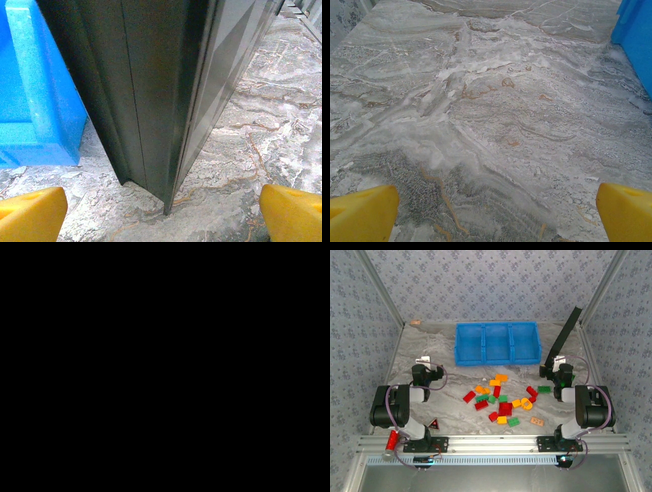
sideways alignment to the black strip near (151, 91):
4 mm left
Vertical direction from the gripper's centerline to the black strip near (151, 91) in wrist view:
Up
